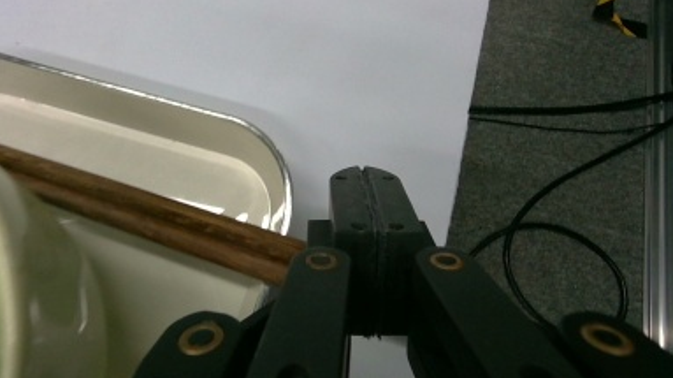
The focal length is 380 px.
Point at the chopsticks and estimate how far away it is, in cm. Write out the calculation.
Pixel: (136, 211)
Edges: (118, 228), (131, 186)
Apparent span = sqrt((131 - 118)**2 + (228 - 186)**2) = 44 px
Actual span ~ 1.5 cm
Distance from the camera = focal length * actual span / apparent span = 380 * 1.5 / 44 = 13.0 cm
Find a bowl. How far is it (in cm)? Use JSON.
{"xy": [13, 301], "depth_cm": 5.9}
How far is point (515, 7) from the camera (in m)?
0.930
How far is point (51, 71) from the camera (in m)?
0.130
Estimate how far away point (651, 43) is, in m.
0.903
